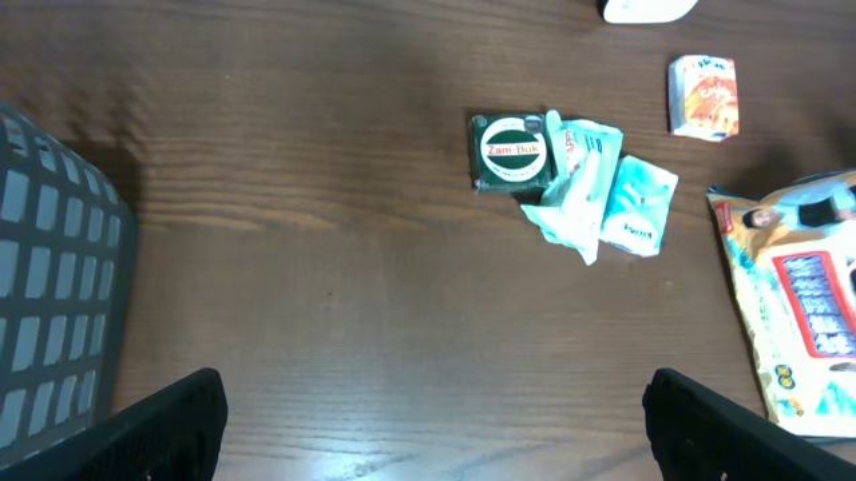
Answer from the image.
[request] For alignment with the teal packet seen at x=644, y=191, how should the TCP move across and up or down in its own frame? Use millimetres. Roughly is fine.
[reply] right 178 mm and down 49 mm
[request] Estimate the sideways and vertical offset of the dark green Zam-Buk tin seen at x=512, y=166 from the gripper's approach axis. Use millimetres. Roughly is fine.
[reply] right 68 mm and down 30 mm
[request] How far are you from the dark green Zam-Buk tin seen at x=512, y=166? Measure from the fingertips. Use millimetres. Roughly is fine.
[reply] 290 mm
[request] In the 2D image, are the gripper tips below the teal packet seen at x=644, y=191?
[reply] yes
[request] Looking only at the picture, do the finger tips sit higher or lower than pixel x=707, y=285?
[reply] lower
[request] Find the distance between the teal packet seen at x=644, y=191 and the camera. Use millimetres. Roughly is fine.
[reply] 363 mm
